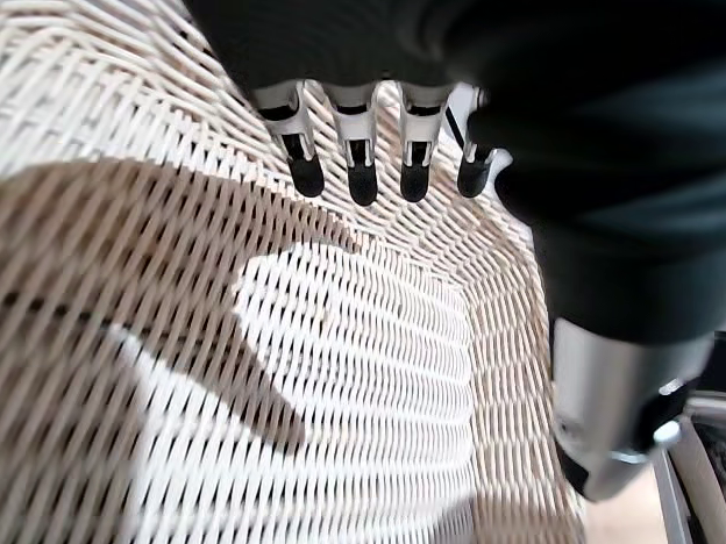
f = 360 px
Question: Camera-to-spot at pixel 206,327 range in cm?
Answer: about 14.3 centimeters

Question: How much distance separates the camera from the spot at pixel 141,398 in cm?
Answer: about 12.2 centimeters

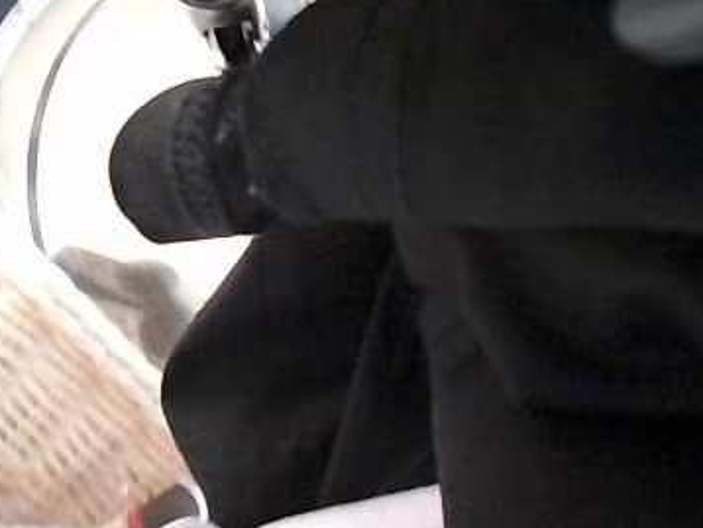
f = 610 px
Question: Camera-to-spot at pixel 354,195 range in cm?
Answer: about 7.4 centimeters

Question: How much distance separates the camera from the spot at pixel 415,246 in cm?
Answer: about 8.5 centimeters

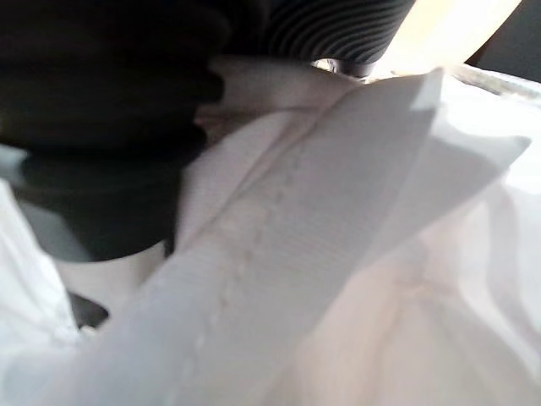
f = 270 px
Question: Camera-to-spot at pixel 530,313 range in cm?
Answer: about 9.0 centimeters

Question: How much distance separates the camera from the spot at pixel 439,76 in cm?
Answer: about 7.2 centimeters

